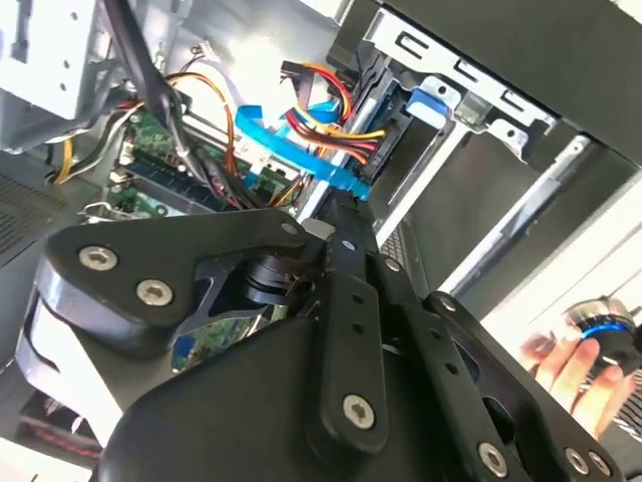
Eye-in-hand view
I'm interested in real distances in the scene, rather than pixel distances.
| range the spot at (529, 225) to the spot at (549, 431) | 0.110 m |
| measured depth of the spot at (461, 44) | 0.139 m |
| nearer of the spot at (274, 75) and the spot at (59, 313) | the spot at (59, 313) |
| the spot at (529, 225)/the spot at (24, 289) farther from lens | the spot at (24, 289) |
